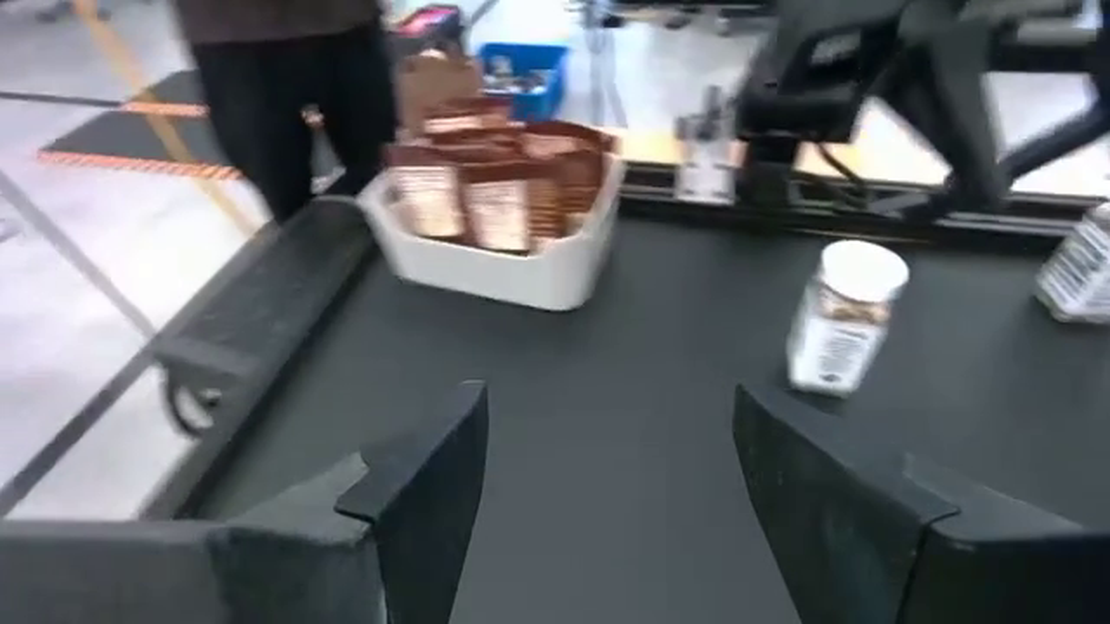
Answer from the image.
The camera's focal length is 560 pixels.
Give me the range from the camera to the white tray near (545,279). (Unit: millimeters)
It's about 446 millimeters away.
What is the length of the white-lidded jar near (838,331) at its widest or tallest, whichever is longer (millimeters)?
I'd guess 110 millimeters.
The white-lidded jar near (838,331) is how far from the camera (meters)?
Depth: 0.356 meters.
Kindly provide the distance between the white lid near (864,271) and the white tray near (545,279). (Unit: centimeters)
About 22.3 centimeters, straight-line.
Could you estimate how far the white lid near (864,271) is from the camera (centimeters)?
I'd say 34.2 centimeters.
